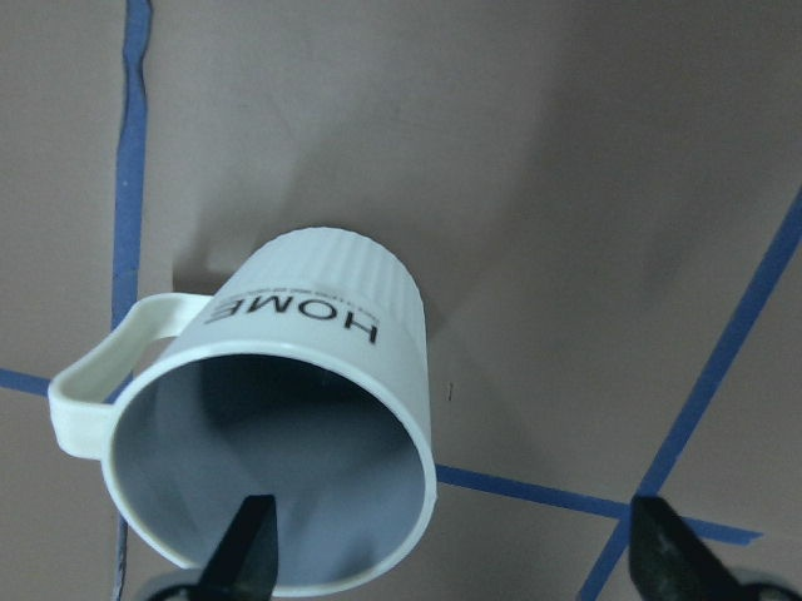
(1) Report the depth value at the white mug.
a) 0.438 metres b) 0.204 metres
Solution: b) 0.204 metres
